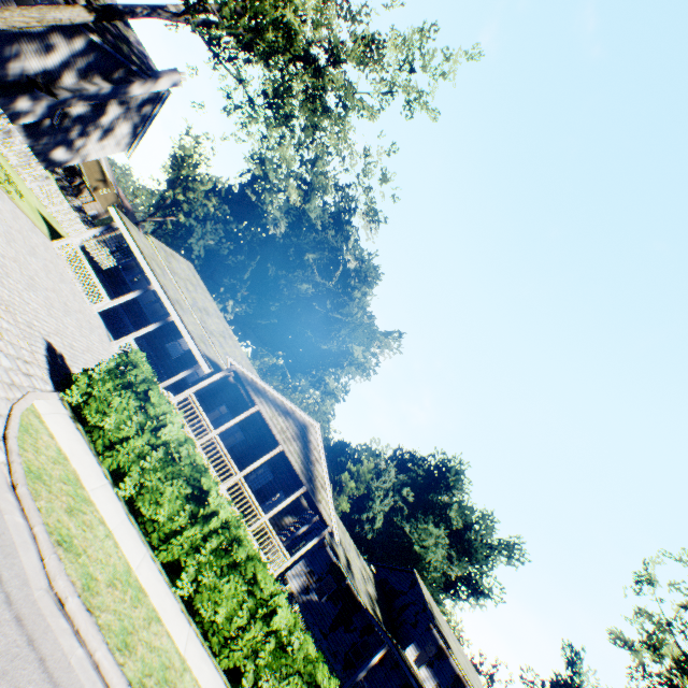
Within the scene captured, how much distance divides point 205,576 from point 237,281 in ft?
152

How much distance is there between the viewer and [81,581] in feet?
15.3

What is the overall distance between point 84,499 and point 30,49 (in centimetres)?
2767

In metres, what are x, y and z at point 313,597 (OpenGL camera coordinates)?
(-2.15, -17.74, -24.11)

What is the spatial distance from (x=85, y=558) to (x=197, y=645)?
364 centimetres

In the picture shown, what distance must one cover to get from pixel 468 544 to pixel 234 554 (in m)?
50.3

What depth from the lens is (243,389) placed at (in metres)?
20.6

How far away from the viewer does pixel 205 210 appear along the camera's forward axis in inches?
1768

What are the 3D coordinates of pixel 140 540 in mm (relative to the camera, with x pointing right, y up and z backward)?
(-4282, -4124, -7230)

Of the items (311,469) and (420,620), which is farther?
(420,620)

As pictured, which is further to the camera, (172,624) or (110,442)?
(110,442)

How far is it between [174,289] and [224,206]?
2790 cm

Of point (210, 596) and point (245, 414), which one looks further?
point (245, 414)

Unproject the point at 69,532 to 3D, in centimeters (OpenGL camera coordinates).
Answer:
(-402, -276, -504)

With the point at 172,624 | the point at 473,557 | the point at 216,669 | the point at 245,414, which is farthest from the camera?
the point at 473,557

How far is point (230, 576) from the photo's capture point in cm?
775

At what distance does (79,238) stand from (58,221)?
8.54 metres

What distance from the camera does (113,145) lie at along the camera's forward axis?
92.6 ft

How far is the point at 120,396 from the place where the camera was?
8797 mm

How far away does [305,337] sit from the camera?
56188 mm

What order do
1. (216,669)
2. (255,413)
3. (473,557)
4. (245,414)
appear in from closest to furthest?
(216,669)
(245,414)
(255,413)
(473,557)

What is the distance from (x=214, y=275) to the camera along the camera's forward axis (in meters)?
49.7

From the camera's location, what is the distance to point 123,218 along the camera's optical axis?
18359mm
